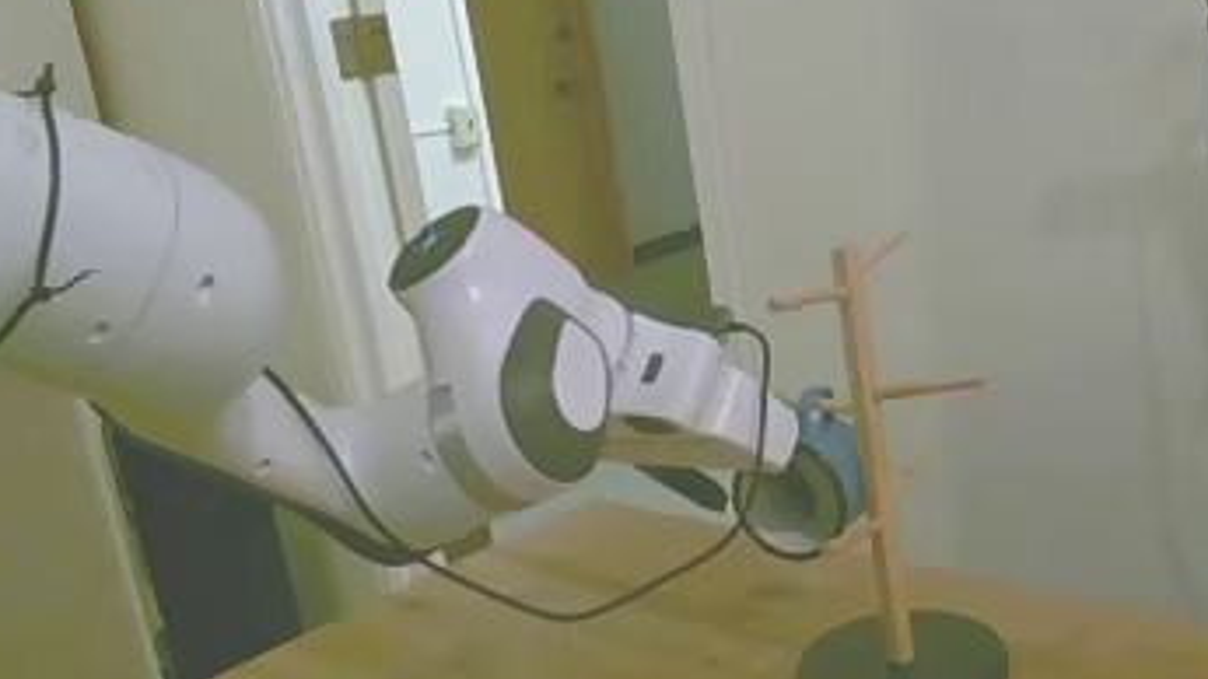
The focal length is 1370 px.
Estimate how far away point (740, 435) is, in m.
0.858
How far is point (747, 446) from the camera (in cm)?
86.2
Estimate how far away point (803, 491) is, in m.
0.978
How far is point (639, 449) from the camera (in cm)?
94.8
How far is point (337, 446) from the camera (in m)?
0.770
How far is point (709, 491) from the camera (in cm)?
103.4
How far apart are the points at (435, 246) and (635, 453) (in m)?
0.241
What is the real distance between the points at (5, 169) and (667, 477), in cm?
56.5
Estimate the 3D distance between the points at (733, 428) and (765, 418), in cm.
2.6
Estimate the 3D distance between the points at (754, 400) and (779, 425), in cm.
2.6
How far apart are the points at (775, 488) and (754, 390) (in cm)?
10.4
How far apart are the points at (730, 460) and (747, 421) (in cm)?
5.1
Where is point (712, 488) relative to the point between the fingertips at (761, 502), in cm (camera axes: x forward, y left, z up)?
1.6, 3.8, 0.9
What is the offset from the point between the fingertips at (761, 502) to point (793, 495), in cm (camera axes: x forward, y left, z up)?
-5.5, -2.4, 1.1
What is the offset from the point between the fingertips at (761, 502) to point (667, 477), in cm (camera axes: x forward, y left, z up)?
-1.4, 6.9, 2.0
